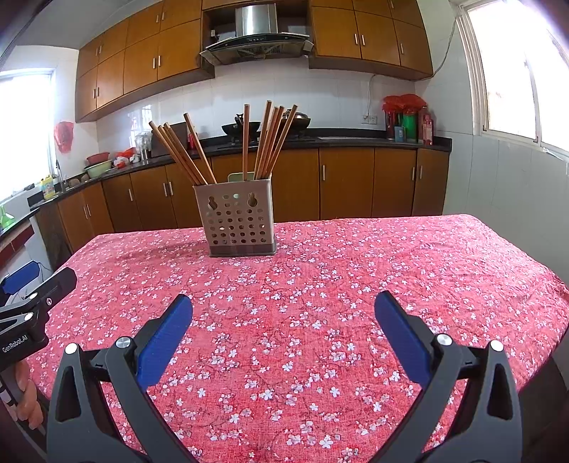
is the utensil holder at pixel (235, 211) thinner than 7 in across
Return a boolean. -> True
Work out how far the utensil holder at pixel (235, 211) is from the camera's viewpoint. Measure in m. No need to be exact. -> 0.37 m.
